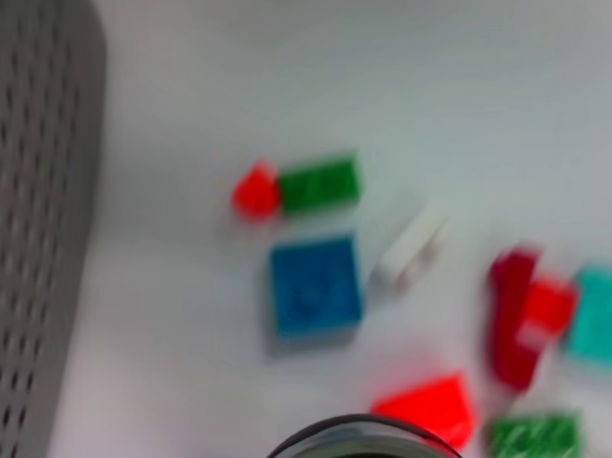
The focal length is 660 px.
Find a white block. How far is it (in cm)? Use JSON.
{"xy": [416, 246], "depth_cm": 25.0}
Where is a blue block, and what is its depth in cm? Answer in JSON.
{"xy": [316, 273], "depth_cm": 25.1}
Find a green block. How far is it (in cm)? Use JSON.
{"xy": [322, 185], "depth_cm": 26.2}
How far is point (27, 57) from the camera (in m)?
0.195
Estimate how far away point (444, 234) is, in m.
0.267
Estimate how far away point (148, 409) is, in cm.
24.5
